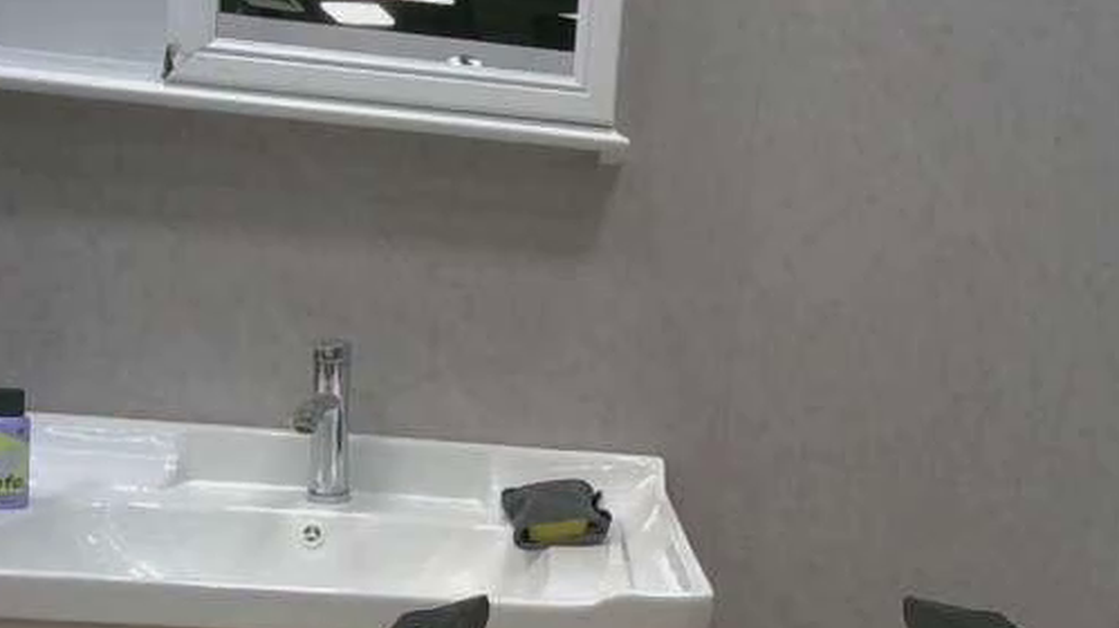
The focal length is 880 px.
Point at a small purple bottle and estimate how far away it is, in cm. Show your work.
Position in the image: (5, 451)
Edge pixels: (2, 389), (2, 508)
Span in pixels = 508 − 389 = 119 px
Real span ≈ 11.9 cm
Depth = focal length × real span / span in pixels = 880 × 11.9 / 119 = 88.0 cm
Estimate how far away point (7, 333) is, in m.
1.044
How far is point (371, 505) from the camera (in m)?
1.029
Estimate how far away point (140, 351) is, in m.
1.061
